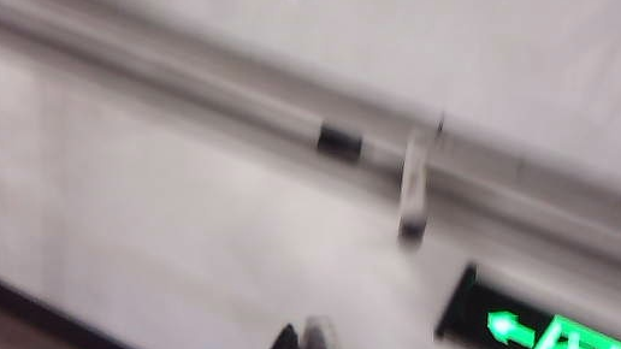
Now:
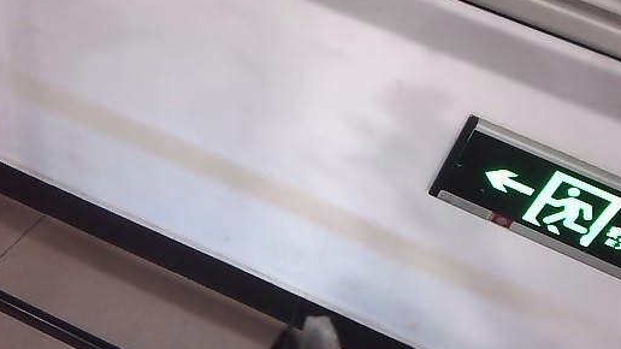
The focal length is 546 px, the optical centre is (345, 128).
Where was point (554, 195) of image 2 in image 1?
[555, 342]
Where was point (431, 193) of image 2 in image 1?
[435, 338]
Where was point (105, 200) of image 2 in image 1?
[118, 334]
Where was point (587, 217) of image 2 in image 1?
out of view
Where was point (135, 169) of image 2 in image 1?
[149, 304]
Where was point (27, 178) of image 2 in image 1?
[45, 310]
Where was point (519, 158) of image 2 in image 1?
[518, 307]
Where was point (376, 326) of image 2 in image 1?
out of view
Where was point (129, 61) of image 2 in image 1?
[151, 205]
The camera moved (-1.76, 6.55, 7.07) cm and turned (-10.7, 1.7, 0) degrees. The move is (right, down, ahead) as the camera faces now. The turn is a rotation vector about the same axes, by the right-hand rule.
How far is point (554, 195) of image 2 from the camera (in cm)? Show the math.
In image 1: (555, 342)
Lens distortion: small
Without the rotation = (555, 342) rotated by (10.7, -1.7, 0) degrees = (526, 230)
Shift in y = 230 - 195 = 35 px
Pixels from centre = 230 - 128 = 102 px
Depth = (focal length · move down - pixels from centre · move ahead) / shift = (546 · 6.55 - 102 · 7.07) / 35 = (3576.3 - 721.14) / 35 = 2855.16 / 35 = 81.6 cm
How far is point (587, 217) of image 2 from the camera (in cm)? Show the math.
In image 1: out of view, so can't triangulate
Depth by eye ≈ 80.5 cm
